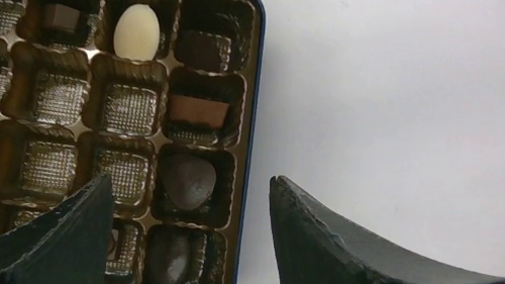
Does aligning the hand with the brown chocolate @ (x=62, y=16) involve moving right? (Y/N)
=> N.
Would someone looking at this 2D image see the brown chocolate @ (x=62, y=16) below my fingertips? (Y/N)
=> N.
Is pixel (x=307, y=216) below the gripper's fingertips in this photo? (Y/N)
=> Y.
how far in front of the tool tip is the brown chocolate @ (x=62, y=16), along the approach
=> 0.135 metres.
